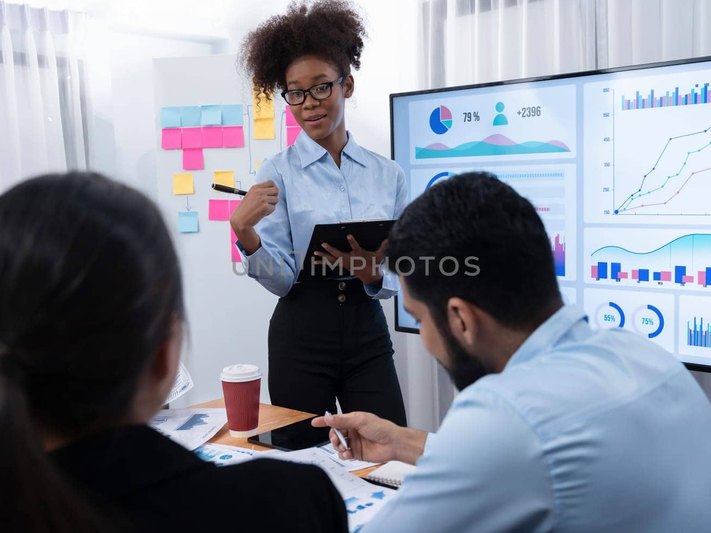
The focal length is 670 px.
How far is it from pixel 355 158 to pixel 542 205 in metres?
0.75

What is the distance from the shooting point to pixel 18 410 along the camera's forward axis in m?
0.51

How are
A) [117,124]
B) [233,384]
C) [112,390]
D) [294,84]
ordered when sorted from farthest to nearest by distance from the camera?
[117,124] > [294,84] > [233,384] > [112,390]

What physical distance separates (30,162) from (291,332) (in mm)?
1832

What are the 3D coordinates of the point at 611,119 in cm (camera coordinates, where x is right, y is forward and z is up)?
(88, 231, 51)

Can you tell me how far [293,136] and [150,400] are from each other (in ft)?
8.56

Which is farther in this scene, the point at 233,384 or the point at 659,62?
the point at 659,62

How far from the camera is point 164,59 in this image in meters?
3.18

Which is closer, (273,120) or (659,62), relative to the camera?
(659,62)

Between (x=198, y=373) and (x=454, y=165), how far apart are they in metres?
1.66

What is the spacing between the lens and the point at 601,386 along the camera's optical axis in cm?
84

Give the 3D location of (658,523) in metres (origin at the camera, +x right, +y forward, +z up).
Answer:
(0.37, 0.82, -0.31)

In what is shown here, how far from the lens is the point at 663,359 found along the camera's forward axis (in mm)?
940

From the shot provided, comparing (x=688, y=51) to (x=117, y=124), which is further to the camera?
(x=117, y=124)

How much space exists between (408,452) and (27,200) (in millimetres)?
923

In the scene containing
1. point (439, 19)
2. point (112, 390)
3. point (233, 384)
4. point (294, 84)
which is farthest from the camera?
point (439, 19)

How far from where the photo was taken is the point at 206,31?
11.8 ft

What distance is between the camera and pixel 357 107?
10.7 feet

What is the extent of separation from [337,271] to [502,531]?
4.37 ft

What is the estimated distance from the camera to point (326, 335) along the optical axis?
202cm

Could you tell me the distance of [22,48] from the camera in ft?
10.1

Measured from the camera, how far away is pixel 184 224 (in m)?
3.27

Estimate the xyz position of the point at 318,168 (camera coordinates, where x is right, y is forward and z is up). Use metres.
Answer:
(-0.12, 2.21, 0.32)
